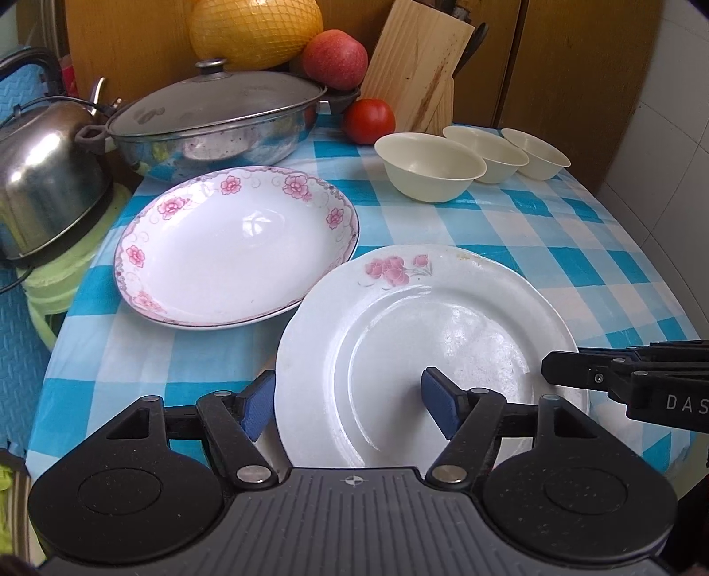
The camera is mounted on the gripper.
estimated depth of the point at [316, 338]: 6 in
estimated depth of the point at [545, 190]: 16 in
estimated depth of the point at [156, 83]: 15 in
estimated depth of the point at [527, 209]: 14 in
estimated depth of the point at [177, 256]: 9 in
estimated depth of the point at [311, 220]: 11 in
